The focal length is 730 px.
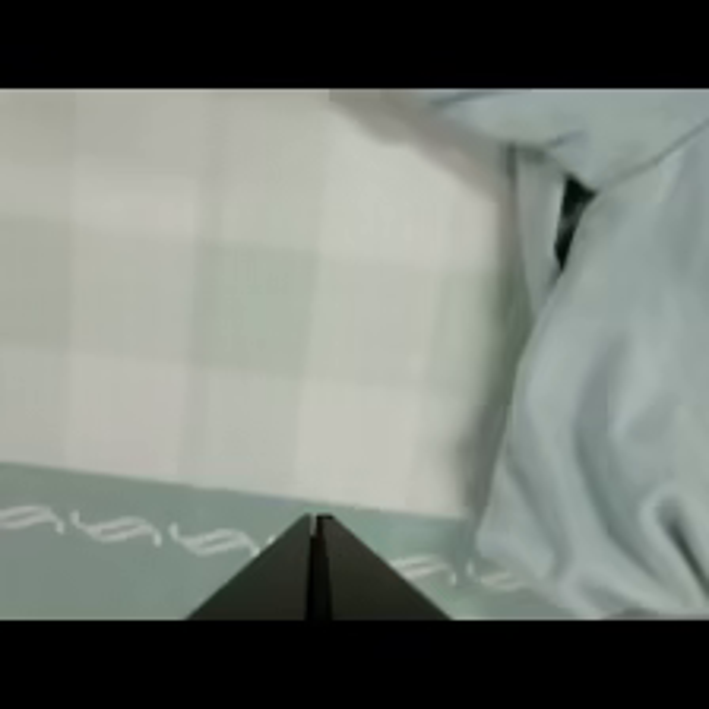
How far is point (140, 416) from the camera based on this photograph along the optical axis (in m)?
0.272

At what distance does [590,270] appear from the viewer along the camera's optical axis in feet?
0.805

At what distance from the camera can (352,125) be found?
0.243 metres

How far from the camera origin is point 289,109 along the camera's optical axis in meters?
0.243

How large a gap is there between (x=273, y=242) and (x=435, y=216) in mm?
56

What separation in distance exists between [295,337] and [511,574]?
0.123 m

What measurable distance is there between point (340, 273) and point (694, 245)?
0.119 meters

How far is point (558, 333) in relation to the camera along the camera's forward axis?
25.1 cm

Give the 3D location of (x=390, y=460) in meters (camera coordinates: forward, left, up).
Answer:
(0.271, -0.031, -0.025)

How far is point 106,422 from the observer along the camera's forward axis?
0.898 feet

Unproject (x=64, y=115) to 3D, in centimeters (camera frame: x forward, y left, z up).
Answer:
(24.7, 8.3, 9.5)

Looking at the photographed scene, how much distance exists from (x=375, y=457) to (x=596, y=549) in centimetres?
8.8

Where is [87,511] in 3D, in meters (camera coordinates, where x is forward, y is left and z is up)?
(0.283, 0.086, -0.046)

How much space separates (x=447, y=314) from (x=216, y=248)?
85mm

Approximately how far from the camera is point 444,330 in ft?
0.847

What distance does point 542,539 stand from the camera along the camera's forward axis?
0.889 ft

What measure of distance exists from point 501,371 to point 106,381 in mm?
145

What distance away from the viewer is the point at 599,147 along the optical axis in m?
0.235
